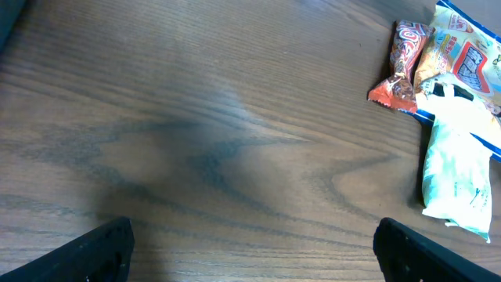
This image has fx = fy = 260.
left or right of the gripper, the packet seen at 392,93? right
Along the gripper's pointing direction, how far is the fingertip plane from the packet seen at 392,93? I need it in inches. Just the number. 8.2
